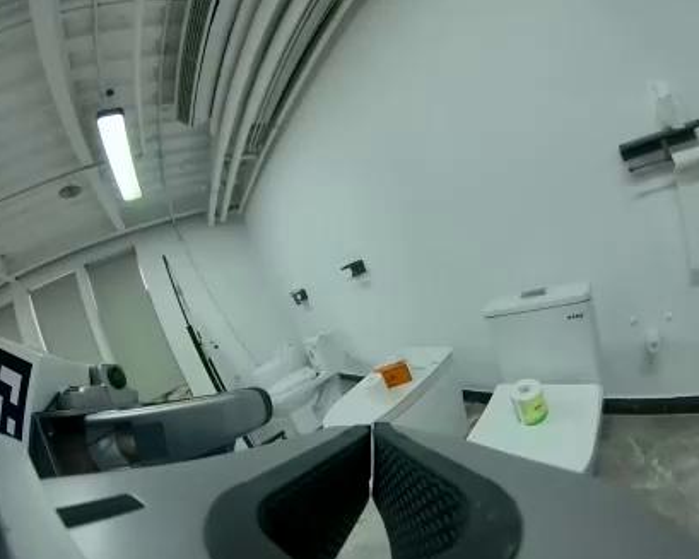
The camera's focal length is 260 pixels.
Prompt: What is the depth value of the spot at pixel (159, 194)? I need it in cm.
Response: 270.8 cm

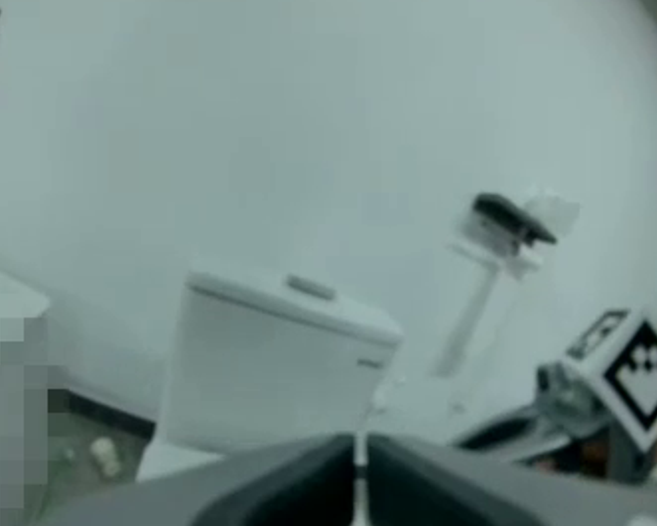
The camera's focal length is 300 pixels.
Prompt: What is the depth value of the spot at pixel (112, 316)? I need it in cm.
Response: 73.8 cm

